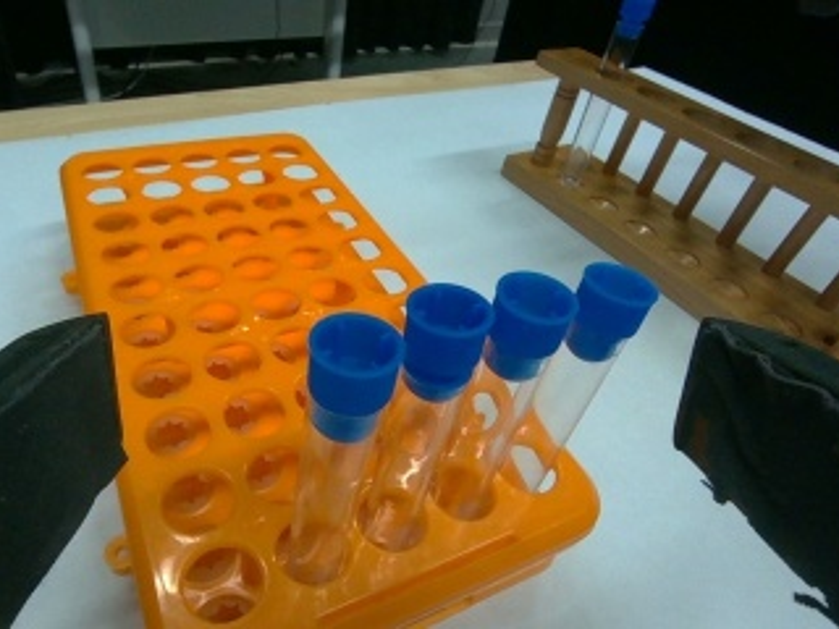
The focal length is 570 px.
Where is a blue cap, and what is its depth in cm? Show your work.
Pixel: (533, 300)
Edges: (526, 378), (539, 274)
Apparent size = √((539 − 526)² + (378 − 274)²) = 105 px
Physical size ≈ 2.2 cm
Depth = focal length × physical size ÷ apparent size = 570 × 2.2 ÷ 105 = 11.9 cm
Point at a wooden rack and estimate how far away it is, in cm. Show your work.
Pixel: (730, 284)
Edges: (679, 305), (757, 133)
Apparent size = √((757 − 679)² + (305 − 133)²) = 189 px
Physical size ≈ 9.3 cm
Depth = focal length × physical size ÷ apparent size = 570 × 9.3 ÷ 189 = 28.0 cm
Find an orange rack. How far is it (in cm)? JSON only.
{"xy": [229, 242], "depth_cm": 23.6}
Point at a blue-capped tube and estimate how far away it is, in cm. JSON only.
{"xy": [357, 347], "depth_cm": 9.9}
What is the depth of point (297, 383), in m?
0.179
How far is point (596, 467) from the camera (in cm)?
22.7
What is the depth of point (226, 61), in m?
2.159
